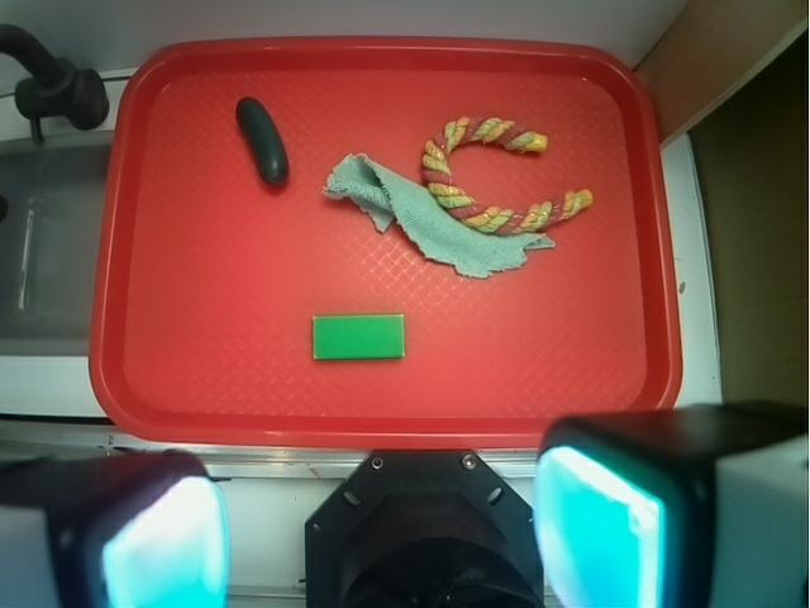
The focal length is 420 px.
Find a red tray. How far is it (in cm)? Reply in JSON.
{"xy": [380, 424], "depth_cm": 27.2}
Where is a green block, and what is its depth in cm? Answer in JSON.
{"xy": [358, 337], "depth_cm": 27.3}
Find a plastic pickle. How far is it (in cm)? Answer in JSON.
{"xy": [262, 139], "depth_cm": 28.6}
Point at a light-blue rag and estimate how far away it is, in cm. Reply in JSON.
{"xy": [430, 228], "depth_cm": 28.3}
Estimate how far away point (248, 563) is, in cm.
27.1
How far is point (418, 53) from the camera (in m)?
0.302
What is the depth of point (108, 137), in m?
0.311
